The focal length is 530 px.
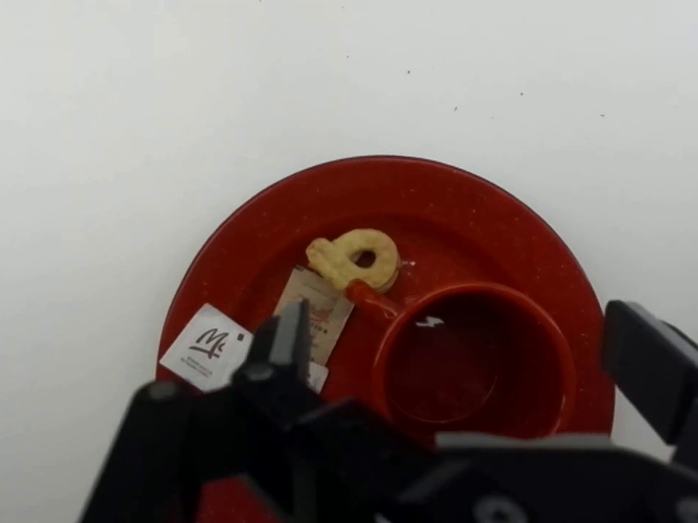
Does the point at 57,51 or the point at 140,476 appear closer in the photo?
the point at 140,476

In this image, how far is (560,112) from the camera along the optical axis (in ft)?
1.082

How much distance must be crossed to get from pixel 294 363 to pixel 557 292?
0.719 feet

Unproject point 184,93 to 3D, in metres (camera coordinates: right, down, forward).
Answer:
(-0.102, -0.104, 0.330)

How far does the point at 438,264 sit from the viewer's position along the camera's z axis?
1.041 feet

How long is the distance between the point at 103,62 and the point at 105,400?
207 millimetres

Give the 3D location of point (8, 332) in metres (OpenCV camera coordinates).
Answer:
(-0.205, 0.043, 0.323)

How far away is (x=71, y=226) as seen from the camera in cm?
32.6

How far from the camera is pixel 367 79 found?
33.1 centimetres

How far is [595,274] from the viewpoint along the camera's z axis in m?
0.325

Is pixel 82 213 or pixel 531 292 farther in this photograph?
pixel 82 213

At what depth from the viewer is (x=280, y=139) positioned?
329mm

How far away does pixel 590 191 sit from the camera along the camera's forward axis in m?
0.327

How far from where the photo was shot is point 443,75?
0.331 meters

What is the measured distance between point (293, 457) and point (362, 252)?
21.7 centimetres

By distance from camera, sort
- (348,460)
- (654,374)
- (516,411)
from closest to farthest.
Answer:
(348,460) → (654,374) → (516,411)

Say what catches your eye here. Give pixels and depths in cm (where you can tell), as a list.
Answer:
- ring-shaped cookie (359, 257)
- cup (461, 356): 31.7 cm

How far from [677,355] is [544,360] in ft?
0.427
